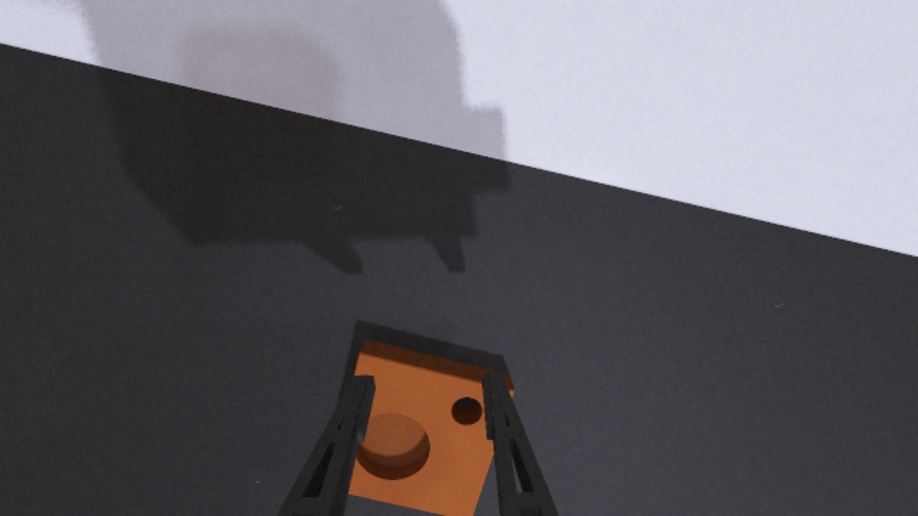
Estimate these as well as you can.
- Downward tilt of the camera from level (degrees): 78°
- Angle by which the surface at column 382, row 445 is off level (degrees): 0°
